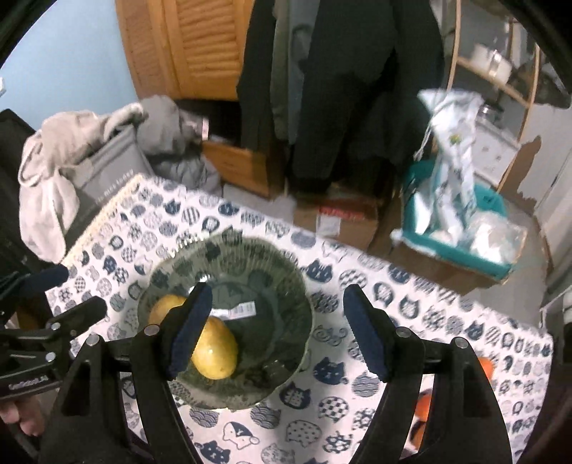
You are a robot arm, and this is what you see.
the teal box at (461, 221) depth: 15.0 in
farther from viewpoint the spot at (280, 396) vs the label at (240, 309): the label at (240, 309)
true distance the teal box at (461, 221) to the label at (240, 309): 20.1 in
